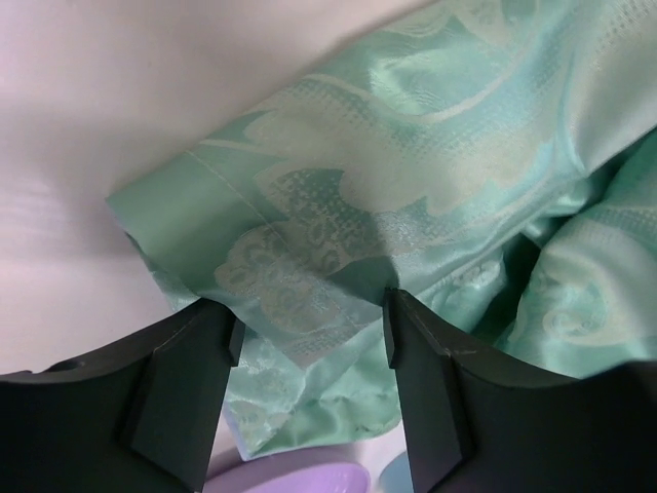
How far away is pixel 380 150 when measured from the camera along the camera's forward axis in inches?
5.05

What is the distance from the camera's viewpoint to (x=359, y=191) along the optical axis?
0.130m

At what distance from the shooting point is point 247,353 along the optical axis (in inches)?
6.30

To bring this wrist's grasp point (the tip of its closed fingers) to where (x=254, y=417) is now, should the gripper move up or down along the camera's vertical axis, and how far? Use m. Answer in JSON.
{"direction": "down", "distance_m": 0.061}

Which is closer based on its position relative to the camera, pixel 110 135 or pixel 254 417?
pixel 110 135

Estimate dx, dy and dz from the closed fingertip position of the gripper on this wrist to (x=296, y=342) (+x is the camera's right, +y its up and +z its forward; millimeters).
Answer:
(-6, -18, 2)

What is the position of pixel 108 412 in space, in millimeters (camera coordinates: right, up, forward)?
(-36, -26, 65)

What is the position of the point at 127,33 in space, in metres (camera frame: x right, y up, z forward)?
(-0.050, 0.054, 0.100)

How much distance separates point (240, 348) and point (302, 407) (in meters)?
0.084

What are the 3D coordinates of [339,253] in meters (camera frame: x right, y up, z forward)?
(0.004, -0.001, 0.136)

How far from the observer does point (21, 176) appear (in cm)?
10.6

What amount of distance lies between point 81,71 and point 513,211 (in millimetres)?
162

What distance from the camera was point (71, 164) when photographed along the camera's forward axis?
0.363ft

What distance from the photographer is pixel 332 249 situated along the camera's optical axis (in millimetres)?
135

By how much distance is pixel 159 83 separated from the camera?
4.32 inches

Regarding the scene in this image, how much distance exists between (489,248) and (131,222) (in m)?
0.147

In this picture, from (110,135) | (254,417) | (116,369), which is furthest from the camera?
(254,417)

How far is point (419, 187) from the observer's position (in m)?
0.140

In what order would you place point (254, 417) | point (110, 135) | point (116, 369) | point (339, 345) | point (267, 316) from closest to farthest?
point (116, 369) → point (110, 135) → point (267, 316) → point (339, 345) → point (254, 417)

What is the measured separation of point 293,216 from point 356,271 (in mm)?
32

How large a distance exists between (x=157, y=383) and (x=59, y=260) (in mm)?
68

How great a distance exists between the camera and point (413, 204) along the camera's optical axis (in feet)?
0.463

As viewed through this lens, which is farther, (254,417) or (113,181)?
(254,417)

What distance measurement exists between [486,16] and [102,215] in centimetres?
14.0

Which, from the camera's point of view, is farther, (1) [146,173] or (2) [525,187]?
(2) [525,187]

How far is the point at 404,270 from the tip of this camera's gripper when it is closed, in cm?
3.6

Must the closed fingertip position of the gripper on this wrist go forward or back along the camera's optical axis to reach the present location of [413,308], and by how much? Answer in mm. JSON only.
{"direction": "back", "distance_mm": 31}
